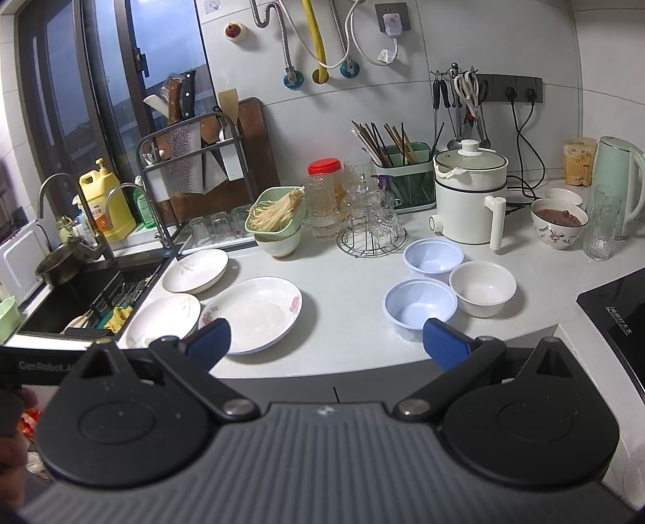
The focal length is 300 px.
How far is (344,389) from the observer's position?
418 millimetres

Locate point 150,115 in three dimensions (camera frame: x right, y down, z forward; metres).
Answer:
(-0.640, -0.476, 0.873)

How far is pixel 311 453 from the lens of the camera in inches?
1.67

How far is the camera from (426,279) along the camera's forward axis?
1.576 ft

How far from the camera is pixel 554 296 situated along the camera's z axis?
419 mm

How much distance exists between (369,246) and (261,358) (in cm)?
36.0

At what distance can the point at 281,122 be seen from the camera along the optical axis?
77.8 centimetres

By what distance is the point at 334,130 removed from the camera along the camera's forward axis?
78.9 centimetres

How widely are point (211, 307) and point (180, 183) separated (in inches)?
14.22

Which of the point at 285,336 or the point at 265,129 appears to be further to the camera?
the point at 265,129

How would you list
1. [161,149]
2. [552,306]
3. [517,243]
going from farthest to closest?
1. [161,149]
2. [517,243]
3. [552,306]

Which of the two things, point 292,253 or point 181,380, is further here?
point 292,253

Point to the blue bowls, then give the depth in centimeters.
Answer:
(419,306), 48.6 centimeters

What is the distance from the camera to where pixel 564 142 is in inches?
29.79

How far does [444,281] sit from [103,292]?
980 millimetres

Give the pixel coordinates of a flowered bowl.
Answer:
[558, 224]

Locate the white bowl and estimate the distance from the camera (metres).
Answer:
(483, 287), 0.483 metres

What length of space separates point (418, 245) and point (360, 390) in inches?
12.06

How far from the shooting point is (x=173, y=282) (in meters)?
0.677

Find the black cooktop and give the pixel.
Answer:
(617,306)

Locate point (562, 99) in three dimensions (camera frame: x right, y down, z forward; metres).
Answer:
(0.808, -0.503, 0.682)
